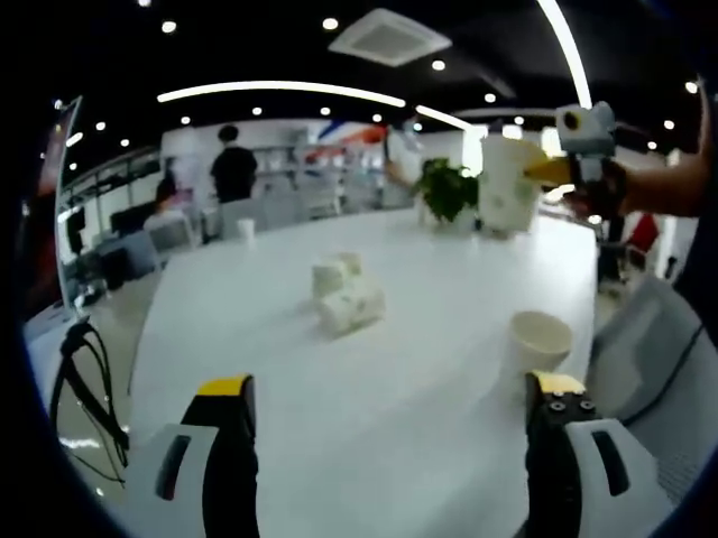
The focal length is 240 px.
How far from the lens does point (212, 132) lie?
3129 mm

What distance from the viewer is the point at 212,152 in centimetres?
330.2

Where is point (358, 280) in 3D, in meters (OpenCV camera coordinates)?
(-0.039, 0.008, 0.366)

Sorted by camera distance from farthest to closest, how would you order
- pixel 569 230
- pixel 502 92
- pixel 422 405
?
pixel 502 92 → pixel 569 230 → pixel 422 405

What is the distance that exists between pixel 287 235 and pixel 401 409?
85.0 cm

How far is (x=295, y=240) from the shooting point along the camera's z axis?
839mm

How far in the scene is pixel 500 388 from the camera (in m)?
0.235

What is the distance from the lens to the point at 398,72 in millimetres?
2853

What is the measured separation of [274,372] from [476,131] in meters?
6.109

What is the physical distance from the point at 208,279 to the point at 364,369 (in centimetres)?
52.0

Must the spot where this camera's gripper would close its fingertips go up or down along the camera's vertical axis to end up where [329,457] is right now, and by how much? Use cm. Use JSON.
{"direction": "down", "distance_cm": 11.6}

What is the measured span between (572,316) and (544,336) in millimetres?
255

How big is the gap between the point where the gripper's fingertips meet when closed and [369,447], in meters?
0.124

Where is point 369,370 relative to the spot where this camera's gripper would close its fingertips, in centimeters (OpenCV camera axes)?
(-1.5, 6.7, 15.5)

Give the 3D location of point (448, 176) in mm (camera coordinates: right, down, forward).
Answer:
(232, -357, 790)

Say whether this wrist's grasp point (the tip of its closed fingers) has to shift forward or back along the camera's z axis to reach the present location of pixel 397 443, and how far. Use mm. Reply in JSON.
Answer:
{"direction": "forward", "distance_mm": 62}

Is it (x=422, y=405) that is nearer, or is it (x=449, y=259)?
(x=422, y=405)

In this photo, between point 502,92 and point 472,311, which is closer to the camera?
point 472,311

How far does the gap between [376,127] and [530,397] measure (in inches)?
263.88

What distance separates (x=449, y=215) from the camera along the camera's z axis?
872 millimetres

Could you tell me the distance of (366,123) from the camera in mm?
5257

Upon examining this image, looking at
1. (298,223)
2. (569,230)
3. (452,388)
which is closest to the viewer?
(452,388)

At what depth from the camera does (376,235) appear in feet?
2.886

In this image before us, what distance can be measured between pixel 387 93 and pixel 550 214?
378.0 centimetres

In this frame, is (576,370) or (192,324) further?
(192,324)

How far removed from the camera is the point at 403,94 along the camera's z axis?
382.7 cm

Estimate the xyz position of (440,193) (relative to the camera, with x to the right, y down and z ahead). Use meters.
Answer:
(0.214, -0.312, 0.854)
